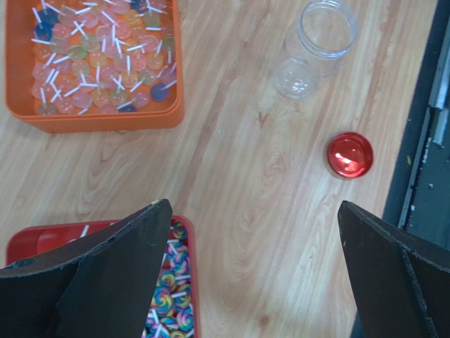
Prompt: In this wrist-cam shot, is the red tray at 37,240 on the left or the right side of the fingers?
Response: left

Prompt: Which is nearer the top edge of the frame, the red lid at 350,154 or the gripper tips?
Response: the red lid at 350,154

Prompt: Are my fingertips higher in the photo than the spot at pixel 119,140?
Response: no

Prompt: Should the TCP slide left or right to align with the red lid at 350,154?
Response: right

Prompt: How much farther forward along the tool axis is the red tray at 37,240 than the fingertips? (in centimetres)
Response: 7.6

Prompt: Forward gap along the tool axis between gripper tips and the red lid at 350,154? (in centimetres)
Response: 21.2

